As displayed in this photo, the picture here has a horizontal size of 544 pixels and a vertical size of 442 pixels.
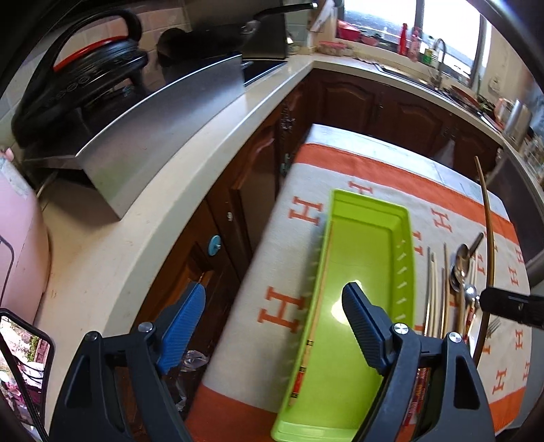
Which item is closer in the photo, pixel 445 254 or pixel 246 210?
pixel 445 254

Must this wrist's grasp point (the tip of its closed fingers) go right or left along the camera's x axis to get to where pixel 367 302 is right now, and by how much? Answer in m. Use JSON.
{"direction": "right", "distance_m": 0.048}

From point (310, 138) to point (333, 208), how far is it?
221mm

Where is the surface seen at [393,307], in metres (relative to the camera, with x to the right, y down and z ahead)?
(0.151, 0.094, 0.212)

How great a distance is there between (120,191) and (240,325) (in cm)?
19.6

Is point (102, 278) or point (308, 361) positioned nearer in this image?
point (102, 278)

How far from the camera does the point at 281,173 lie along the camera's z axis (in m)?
0.678

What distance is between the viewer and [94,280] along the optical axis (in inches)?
5.68

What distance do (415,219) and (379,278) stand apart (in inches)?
5.69

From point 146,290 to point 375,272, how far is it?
0.887 feet

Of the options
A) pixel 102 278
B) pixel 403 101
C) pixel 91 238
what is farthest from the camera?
pixel 403 101

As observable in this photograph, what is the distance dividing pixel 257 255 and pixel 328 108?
2.887ft

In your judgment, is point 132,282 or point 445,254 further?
point 445,254

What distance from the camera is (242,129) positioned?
0.290 metres

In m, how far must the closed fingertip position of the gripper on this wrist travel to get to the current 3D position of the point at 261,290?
0.117

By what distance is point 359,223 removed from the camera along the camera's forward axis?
0.290 meters

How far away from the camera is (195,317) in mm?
98

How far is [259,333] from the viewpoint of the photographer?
0.212m

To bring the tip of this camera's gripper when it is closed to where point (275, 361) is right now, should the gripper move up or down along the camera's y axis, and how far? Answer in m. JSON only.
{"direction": "down", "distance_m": 0.106}

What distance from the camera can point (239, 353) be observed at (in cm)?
19.9

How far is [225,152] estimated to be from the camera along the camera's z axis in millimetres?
268

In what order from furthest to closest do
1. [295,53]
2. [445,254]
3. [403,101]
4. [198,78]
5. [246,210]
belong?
[295,53]
[403,101]
[246,210]
[445,254]
[198,78]

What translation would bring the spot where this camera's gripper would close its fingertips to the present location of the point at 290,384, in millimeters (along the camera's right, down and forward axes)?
(17, 100, 16)

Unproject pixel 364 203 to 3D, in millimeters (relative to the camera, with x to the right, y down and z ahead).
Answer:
(130, -38, 268)

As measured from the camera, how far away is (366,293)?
9.12 inches

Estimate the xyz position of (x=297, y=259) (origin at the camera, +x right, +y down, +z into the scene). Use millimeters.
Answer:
(34, 36, 263)

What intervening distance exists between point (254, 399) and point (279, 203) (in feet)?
0.879
